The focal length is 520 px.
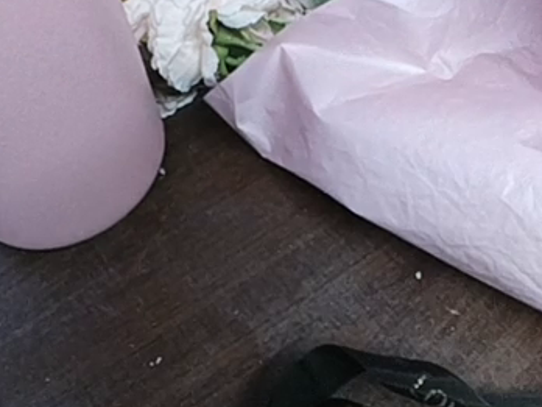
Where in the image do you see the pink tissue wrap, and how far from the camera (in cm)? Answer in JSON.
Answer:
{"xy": [499, 134], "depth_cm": 20.7}

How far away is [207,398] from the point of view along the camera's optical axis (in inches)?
8.46

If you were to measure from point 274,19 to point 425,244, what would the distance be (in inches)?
5.72

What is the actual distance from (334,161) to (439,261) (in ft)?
0.24

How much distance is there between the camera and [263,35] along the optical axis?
278 millimetres

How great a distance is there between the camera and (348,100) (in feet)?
0.80

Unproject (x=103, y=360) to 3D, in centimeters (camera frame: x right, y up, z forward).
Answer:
(-7.7, -7.2, 22.6)

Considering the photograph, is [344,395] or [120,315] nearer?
[344,395]

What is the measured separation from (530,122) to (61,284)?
0.776 feet

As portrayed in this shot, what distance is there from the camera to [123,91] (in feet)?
0.75

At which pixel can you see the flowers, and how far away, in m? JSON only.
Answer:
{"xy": [187, 2], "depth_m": 0.262}

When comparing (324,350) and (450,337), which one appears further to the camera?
(450,337)

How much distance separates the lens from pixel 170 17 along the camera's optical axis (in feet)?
0.86

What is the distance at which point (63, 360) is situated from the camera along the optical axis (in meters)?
0.23

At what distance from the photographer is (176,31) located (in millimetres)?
263

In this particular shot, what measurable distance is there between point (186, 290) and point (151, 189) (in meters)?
0.07

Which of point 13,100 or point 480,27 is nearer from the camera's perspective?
point 13,100

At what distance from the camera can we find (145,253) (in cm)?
26.1

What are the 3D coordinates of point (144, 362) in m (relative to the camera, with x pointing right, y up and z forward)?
(-0.057, -0.072, 0.226)
